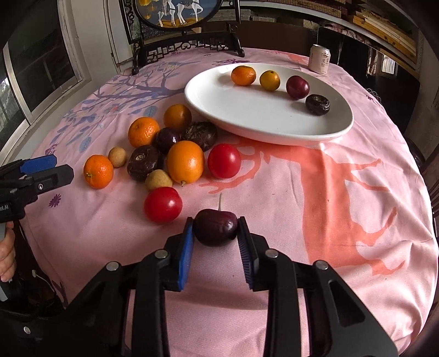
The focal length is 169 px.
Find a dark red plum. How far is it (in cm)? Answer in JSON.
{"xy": [216, 228], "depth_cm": 10.7}
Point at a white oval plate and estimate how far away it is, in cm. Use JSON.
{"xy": [247, 116], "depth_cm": 21.0}
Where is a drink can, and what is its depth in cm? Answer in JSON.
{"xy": [320, 59], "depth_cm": 32.6}
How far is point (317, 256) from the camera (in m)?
0.11
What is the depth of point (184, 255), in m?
0.08
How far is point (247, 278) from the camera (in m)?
0.08
